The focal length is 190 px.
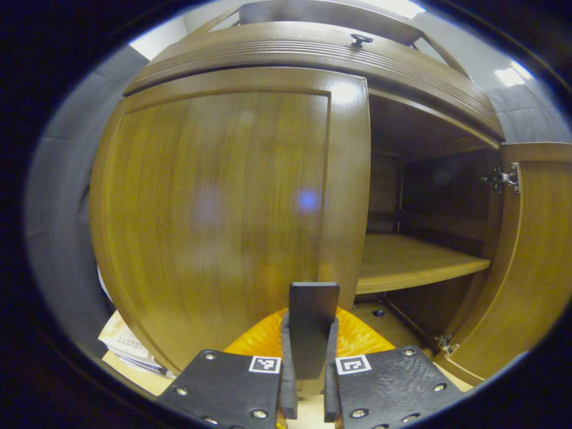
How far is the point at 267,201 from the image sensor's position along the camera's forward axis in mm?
131

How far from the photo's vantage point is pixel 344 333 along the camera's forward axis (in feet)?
0.29

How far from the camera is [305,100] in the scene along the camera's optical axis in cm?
12.3

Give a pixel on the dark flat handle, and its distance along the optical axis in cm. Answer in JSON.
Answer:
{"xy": [313, 322], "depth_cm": 10.2}

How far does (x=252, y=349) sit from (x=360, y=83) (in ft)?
0.76

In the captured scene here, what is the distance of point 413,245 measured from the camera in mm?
325

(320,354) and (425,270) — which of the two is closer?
(320,354)

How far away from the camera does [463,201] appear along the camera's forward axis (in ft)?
0.81

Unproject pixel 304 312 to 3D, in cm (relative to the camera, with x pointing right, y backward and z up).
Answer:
(1.0, -10.2, -6.8)

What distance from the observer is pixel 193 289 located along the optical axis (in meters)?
0.14

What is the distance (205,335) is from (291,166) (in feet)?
0.66

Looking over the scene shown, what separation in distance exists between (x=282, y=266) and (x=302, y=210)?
0.162 feet

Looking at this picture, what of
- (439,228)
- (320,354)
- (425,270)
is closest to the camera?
(320,354)

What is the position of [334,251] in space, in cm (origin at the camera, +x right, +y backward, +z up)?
(3.5, -13.2, -3.0)

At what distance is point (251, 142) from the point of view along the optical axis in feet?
0.41

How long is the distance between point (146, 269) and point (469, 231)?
1.567ft

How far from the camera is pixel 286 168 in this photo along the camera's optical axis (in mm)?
129

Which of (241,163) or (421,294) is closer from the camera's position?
(241,163)
